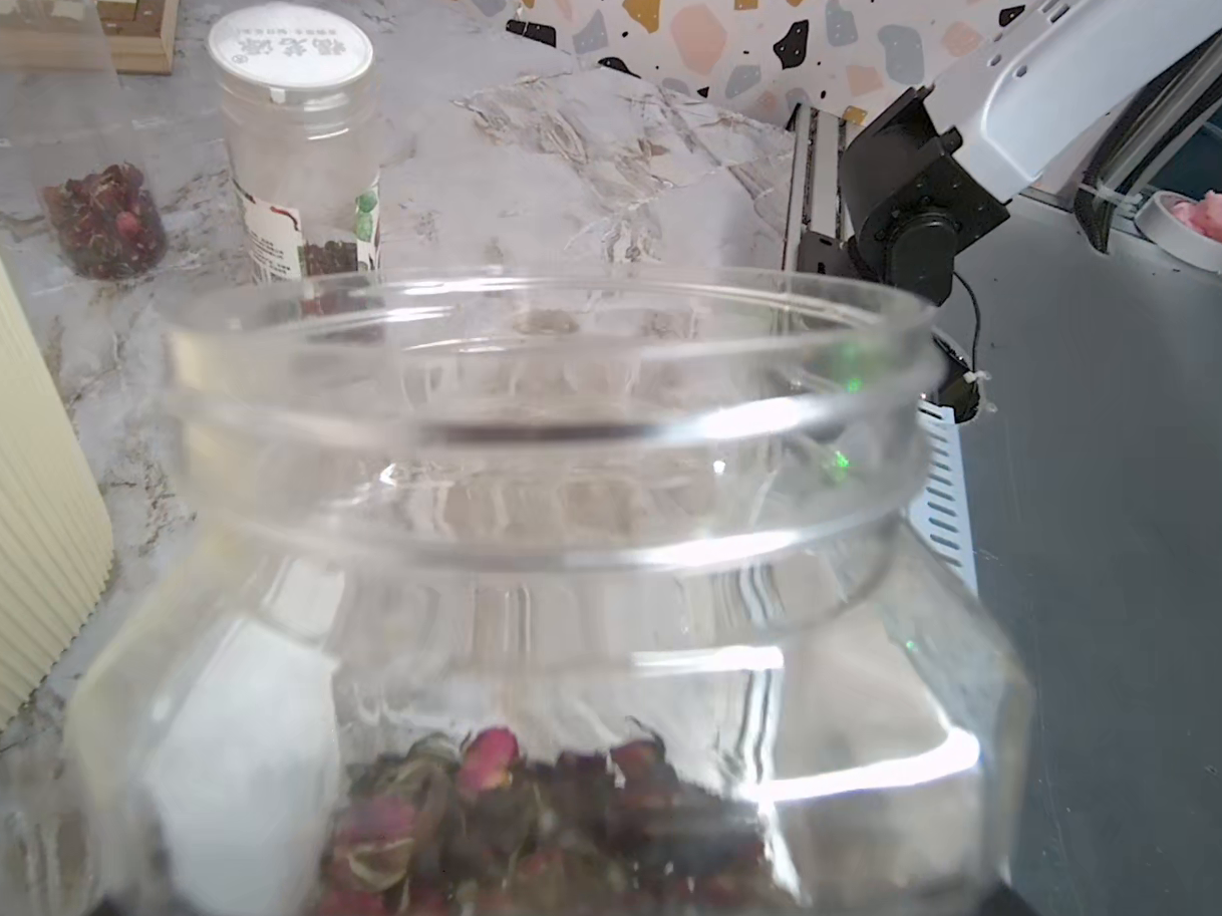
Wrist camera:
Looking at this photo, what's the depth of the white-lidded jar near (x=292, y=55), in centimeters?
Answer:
About 27.4cm
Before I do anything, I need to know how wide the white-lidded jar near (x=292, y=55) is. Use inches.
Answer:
About 2.5in
